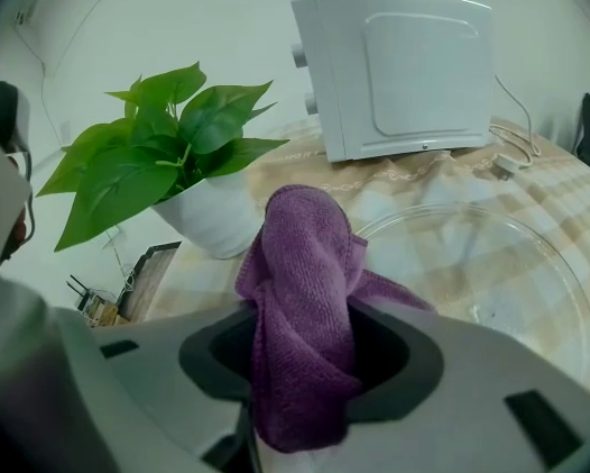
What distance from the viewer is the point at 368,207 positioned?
6.86 inches

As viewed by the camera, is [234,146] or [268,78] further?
[268,78]

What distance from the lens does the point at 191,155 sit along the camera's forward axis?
0.378 feet

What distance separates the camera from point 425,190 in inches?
6.37

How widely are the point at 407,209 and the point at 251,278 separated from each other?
0.549 feet

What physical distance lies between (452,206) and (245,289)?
213mm

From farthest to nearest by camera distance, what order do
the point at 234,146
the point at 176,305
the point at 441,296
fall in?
the point at 176,305 > the point at 234,146 > the point at 441,296

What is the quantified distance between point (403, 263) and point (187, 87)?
0.792 ft

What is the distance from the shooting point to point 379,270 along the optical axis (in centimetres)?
12.9

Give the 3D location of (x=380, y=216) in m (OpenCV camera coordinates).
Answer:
(0.090, -0.020, 0.164)

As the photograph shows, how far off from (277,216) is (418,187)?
189 millimetres

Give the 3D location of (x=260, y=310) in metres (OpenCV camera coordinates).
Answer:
(-0.018, 0.039, 0.086)

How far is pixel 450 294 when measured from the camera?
0.095m

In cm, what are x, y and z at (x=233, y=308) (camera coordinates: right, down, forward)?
(-3.3, 3.9, 8.9)

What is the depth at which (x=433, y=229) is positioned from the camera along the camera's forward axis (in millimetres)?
133

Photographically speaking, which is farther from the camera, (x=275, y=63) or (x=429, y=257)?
(x=275, y=63)

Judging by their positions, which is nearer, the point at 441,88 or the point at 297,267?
the point at 297,267

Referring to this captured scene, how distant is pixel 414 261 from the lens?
12.3 centimetres

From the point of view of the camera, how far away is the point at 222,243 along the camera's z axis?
17.2 centimetres

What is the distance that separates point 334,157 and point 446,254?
20.3cm

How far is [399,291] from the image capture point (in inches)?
4.12

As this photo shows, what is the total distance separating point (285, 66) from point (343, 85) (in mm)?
697

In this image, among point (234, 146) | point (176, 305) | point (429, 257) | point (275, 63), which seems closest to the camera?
point (429, 257)
